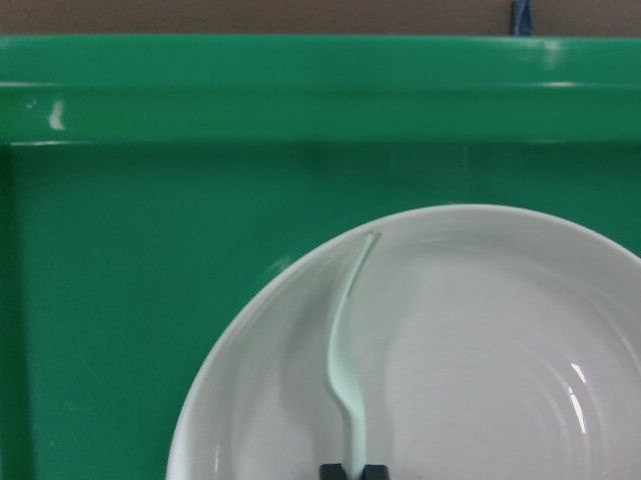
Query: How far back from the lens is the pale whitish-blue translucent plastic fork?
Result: 15 cm.
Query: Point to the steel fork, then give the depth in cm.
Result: Not in frame.
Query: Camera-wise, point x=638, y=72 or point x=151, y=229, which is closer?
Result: Point x=638, y=72.
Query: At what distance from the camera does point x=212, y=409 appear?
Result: 15 cm.
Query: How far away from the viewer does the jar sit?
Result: Not visible.
